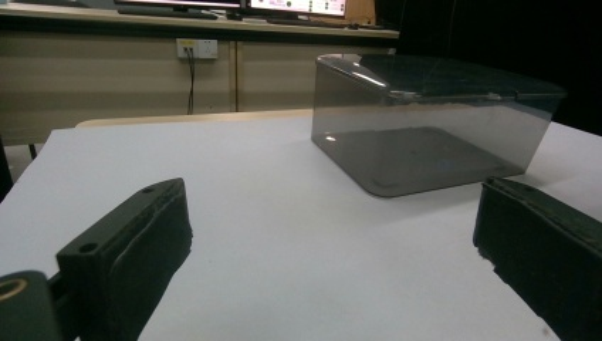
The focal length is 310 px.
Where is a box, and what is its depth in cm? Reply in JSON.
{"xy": [429, 124], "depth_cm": 26.4}
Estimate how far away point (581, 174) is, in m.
0.379
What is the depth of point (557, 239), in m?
0.065
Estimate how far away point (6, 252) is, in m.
0.200
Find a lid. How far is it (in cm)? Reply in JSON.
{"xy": [415, 78], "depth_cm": 28.2}
